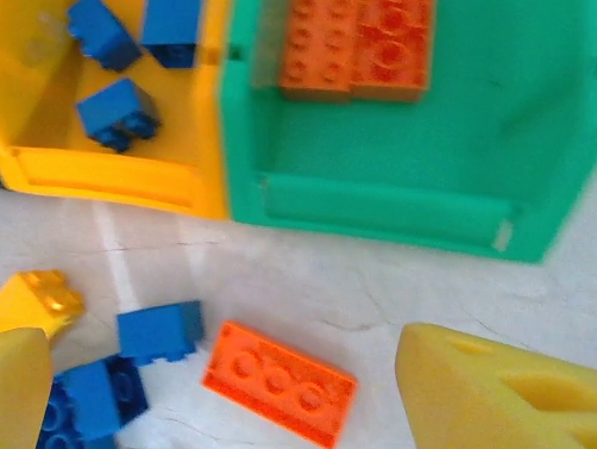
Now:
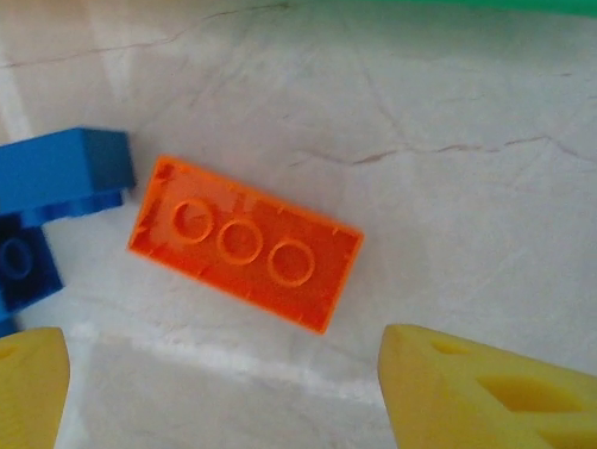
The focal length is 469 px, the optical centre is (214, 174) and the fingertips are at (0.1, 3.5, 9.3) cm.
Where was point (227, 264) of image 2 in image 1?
[267, 398]
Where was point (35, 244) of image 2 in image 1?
[133, 377]
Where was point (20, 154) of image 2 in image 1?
[140, 319]
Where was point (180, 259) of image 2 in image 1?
[235, 392]
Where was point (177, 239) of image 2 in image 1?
[234, 379]
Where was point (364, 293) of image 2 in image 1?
[360, 423]
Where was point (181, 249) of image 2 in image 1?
[236, 385]
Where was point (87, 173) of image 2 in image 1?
[181, 334]
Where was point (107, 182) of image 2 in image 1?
[190, 338]
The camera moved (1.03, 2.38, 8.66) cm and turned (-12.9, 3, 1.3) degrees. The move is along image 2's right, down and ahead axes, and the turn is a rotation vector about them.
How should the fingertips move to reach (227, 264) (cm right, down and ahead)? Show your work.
Match in image 1: (267, 398)
Lens distortion: small
With the camera's turn undone = (267, 398) rotated by (12.9, -3, -1.3) degrees = (243, 278)
Shift in x = 243 - 227 = 16 px
Pixels from centre = 243 - 214 = 29 px
Depth = (focal length · move right - pixels from centre · move ahead) / shift = (469 · 1.03 - 29 · 8.66) / 16 = (483.07 - 251.14) / 16 = 231.93 / 16 = 14.5 cm
Right of the camera = (x - centre x) · depth / focal length = (227 - 214) · 14.5 / 469 = 0.4 cm
Down from the camera = (y - centre y) · depth / focal length = (264 - 174) · 14.5 / 469 = 2.8 cm
Offset = (right, down, depth) - fingertips = (0.4, 2.8, 14.5) - (0.1, 3.5, 9.3) = (0.3, -0.7, 5.2) cm
Between the fingers? no
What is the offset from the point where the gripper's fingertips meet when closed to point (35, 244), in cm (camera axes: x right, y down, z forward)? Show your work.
Match in image 1: (133, 377)
Lens distortion: small
With the camera's turn undone = (133, 377) rotated by (12.9, -3, -1.3) degrees = (117, 264)
Shift in x = 117 - 35 = 82 px
Pixels from centre = 117 - 214 = -97 px
Depth = (focal length · move right - pixels from centre · move ahead) / shift = (469 · 1.03 - (-97) · 8.66) / 82 = (483.07 - (-840.02)) / 82 = 1323.09 / 82 = 16.1 cm
Right of the camera = (x - centre x) · depth / focal length = (35 - 214) · 16.1 / 469 = -6.1 cm
Down from the camera = (y - centre y) · depth / focal length = (244 - 174) · 16.1 / 469 = 2.4 cm
Offset = (right, down, depth) - fingertips = (-6.1, 2.4, 16.1) - (0.1, 3.5, 9.3) = (-6.2, -1.1, 6.8) cm
Between the fingers? no
